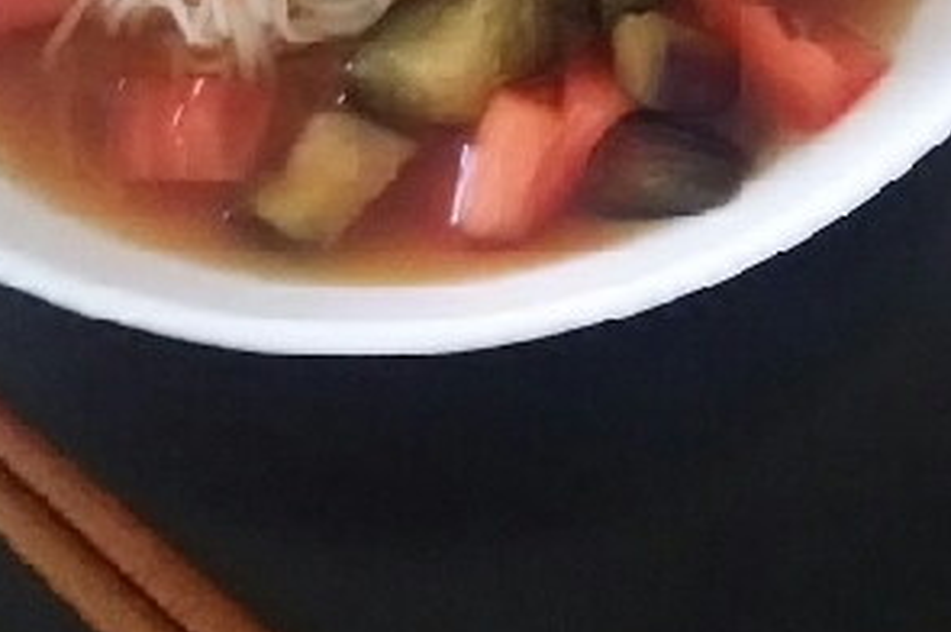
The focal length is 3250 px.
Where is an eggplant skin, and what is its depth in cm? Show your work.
Pixel: (659, 172)
Edges: (585, 178), (746, 162)
Apparent span = √((746 - 585)² + (178 - 162)²) = 162 px
Real span ≈ 2.3 cm
Depth = focal length · real span / apparent span = 3250 · 2.3 / 162 = 46.1 cm
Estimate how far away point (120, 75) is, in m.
0.498
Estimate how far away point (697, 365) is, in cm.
45.6
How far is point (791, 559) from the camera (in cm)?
44.1
